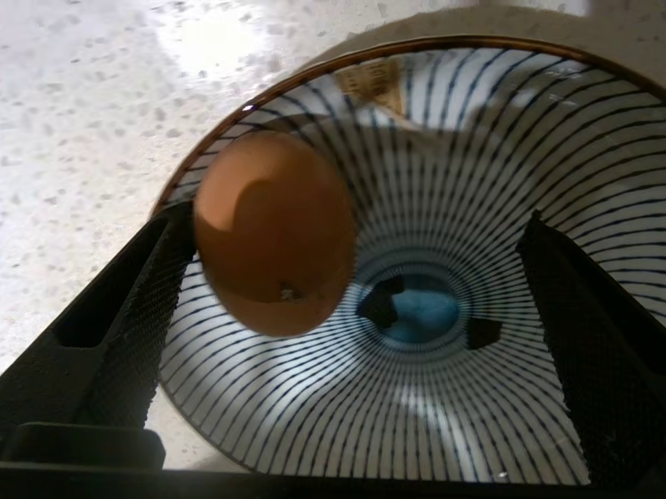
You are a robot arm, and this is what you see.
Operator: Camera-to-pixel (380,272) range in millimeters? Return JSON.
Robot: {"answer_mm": 155}
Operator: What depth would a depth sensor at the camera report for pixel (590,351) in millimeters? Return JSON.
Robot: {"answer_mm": 91}
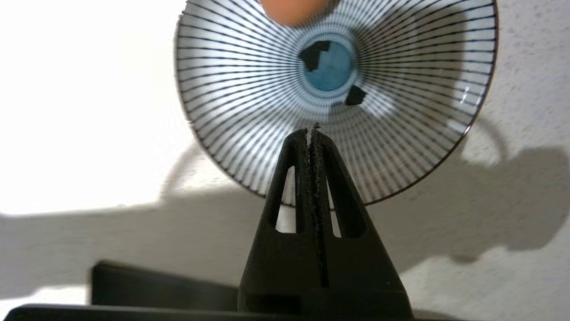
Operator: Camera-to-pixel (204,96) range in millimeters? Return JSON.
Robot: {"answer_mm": 191}
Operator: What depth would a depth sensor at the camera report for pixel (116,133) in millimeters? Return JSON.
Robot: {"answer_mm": 217}
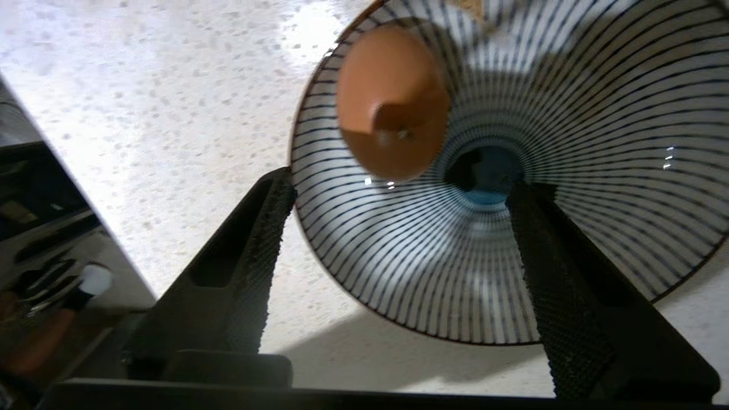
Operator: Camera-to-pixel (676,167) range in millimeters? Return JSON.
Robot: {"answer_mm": 155}
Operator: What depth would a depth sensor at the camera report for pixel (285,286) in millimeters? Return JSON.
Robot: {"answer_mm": 247}
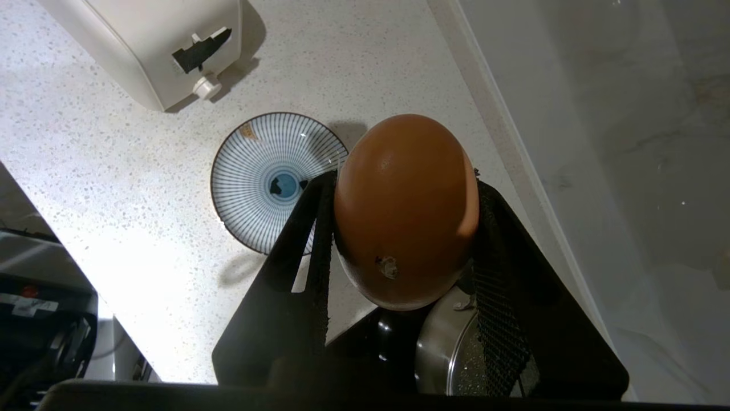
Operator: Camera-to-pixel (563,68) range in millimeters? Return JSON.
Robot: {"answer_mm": 478}
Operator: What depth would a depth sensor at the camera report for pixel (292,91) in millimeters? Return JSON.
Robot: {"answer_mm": 465}
